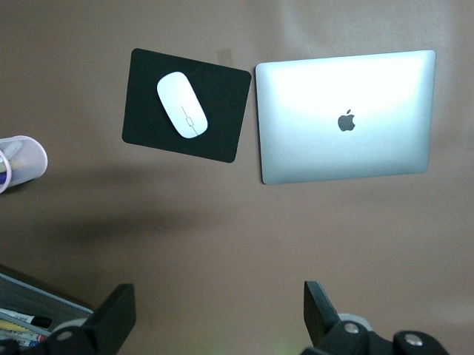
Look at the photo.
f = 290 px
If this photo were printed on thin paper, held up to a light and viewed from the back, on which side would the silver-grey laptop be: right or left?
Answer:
left
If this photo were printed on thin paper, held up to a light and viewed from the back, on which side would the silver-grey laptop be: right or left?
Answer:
left
